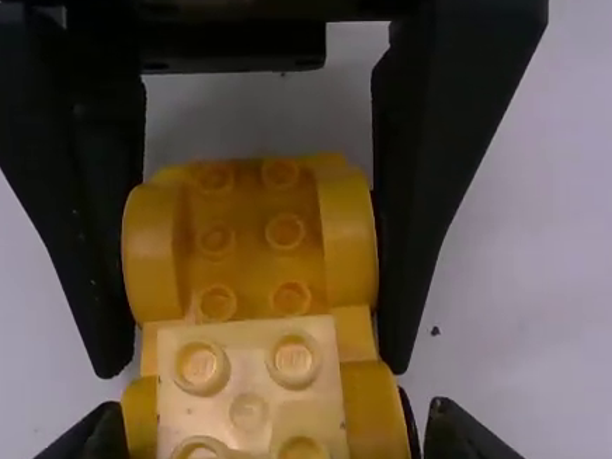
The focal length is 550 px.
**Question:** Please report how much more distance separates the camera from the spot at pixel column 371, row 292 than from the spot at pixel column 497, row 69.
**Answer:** 26 mm

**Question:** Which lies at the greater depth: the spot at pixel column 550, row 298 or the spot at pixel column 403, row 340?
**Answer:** the spot at pixel column 550, row 298

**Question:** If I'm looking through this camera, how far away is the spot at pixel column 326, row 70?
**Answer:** 176 mm

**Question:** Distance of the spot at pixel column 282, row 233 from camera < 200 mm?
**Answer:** yep

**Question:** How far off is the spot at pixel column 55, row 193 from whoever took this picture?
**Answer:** 99 mm

